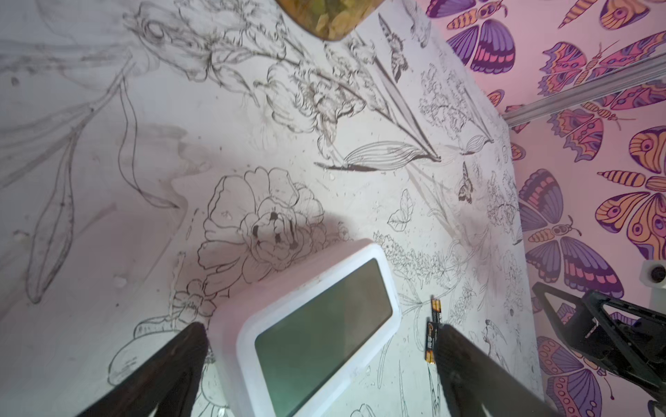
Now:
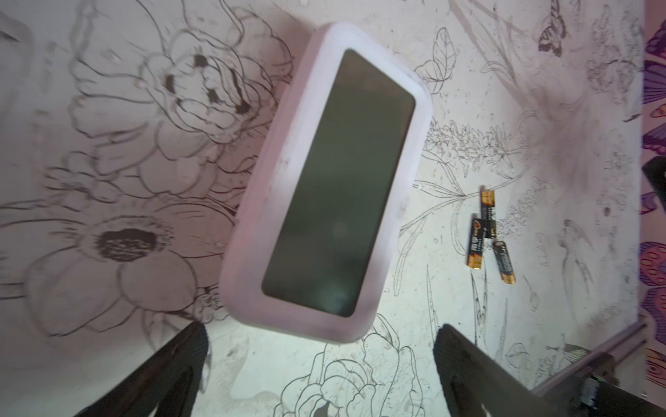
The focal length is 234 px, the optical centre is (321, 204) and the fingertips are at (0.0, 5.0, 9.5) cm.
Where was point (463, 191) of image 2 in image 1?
[420, 300]
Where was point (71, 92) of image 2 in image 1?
[201, 239]
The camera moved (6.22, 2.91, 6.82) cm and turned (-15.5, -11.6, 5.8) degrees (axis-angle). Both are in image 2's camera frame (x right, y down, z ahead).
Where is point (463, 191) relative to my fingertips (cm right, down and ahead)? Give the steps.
Match in image 1: (420, 300)
Lens distortion: small, but non-square pixels can throw off triangulation
Depth ≈ 21.8 cm
Right of the camera = (x − centre x) × depth / focal length = (463 − 321) × 21.8 / 234 = 13.2 cm
Down from the camera = (y − centre y) × depth / focal length = (191 − 204) × 21.8 / 234 = -1.2 cm
Offset = (right, down, depth) − fingertips = (13.2, -1.2, 21.8) − (0.0, 5.0, 9.5) = (13.2, -6.2, 12.3) cm
If I closed now, would that point be between the fingertips? no
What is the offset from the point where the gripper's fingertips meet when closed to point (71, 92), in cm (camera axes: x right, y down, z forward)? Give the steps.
Match in image 1: (201, 239)
Lens distortion: small
Without the rotation = (201, 239) rotated by (15.5, 11.6, -5.8) degrees = (257, 184)
Parallax in x = 257 − 71 = 186 px
Pixels from centre = 257 − 321 = -64 px
Depth = (focal length × move right − pixels from centre × move ahead) / parallax = (234 × 6.22 − (-64) × 6.82) / 186 = (1455.48 − (-436.48)) / 186 = 1891.96 / 186 = 10.2 cm
Right of the camera ≈ -10.9 cm
Down from the camera ≈ -4.6 cm
Offset = (right, down, depth) − fingertips = (-10.9, -4.6, 10.2) − (0.0, 5.0, 9.5) = (-10.9, -9.6, 0.7) cm
If I closed now, would that point be between the fingertips? no
